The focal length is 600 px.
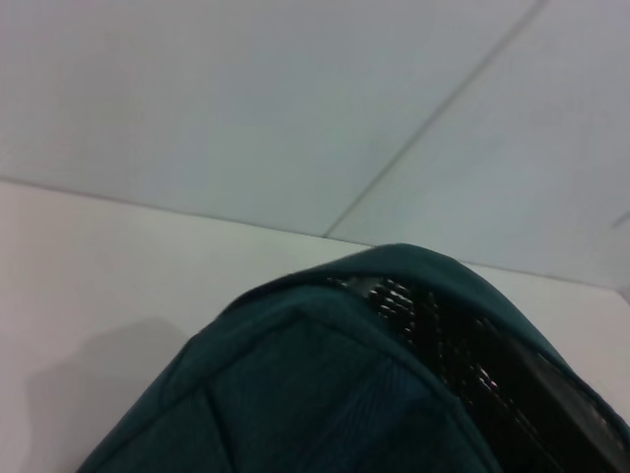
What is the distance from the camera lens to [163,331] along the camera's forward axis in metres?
0.378

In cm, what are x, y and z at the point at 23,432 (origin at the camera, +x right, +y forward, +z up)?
(-13.7, 29.2, -9.3)

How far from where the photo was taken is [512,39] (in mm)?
426

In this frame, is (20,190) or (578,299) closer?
(20,190)

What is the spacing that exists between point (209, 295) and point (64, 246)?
100mm

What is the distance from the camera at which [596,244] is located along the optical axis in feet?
2.476

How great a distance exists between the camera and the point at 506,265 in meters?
0.726

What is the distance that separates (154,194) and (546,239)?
0.472m

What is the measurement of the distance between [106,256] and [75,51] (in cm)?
12.9

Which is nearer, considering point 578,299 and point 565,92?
point 565,92

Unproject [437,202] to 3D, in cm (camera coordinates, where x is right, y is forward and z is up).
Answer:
(12.1, 56.2, 3.4)

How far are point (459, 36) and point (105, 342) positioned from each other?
30.1 centimetres

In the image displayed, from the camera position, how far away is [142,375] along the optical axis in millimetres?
349

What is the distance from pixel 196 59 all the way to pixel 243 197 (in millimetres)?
135

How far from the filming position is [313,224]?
0.526 meters

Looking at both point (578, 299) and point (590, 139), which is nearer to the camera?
point (590, 139)

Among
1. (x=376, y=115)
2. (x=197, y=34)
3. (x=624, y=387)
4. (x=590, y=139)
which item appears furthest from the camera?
(x=624, y=387)

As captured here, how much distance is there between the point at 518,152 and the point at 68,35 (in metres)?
0.382

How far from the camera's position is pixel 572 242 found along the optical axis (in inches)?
28.76

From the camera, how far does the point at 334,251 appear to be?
1.796ft

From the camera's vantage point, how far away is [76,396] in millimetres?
318

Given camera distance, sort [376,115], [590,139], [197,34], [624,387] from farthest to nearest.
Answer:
[624,387] > [590,139] > [376,115] > [197,34]

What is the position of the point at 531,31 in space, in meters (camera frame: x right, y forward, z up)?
(0.156, 0.426, 0.146)
